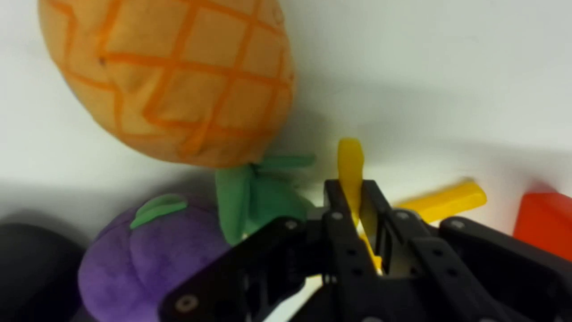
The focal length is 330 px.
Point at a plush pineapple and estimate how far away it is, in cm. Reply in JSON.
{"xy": [178, 76], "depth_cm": 10.1}
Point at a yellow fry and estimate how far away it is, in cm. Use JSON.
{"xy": [350, 158], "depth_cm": 16.8}
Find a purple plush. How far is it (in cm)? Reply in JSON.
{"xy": [152, 259], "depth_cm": 15.5}
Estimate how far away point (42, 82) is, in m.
0.180
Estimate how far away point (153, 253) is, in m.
0.156
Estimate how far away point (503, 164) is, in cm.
19.0
